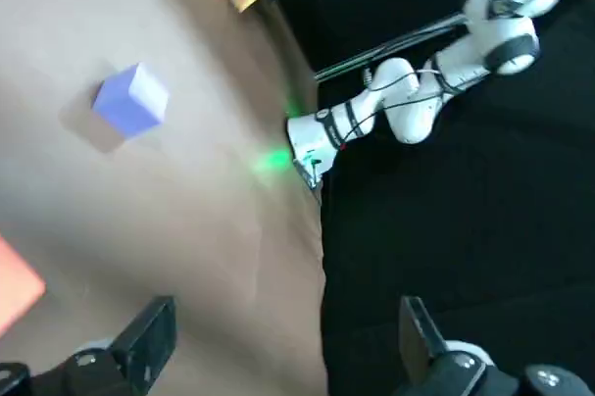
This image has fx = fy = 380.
Does the purple foam block @ (130, 101) miss out on being the more distant of it and the orange block @ (20, 286) from the lens? no
For which would a laser rangefinder at the camera measure a shorter light flight time: the purple foam block @ (130, 101) or the orange block @ (20, 286)? the orange block
Suppose the picture is shown in a mirror. Does the purple foam block @ (130, 101) then appear on the right? yes
If this photo were flipped horizontally, which side would the orange block @ (20, 286) be on, right or left? right
If y increases upward from the bottom of the image, is the y of the orange block @ (20, 286) minus the y of the purple foam block @ (130, 101) positive or negative? negative
In a Cartesian frame with y pointing up over the image, would subtracting the y of the purple foam block @ (130, 101) from the y of the orange block @ (20, 286) give a positive or negative number? negative
